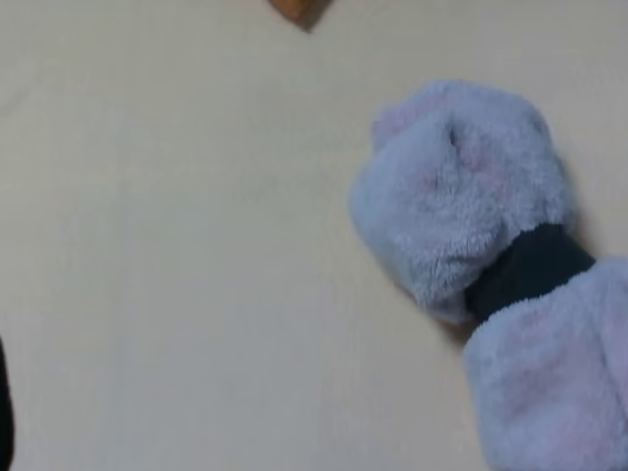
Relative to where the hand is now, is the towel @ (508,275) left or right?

Right.

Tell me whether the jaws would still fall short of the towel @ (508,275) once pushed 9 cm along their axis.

Yep.

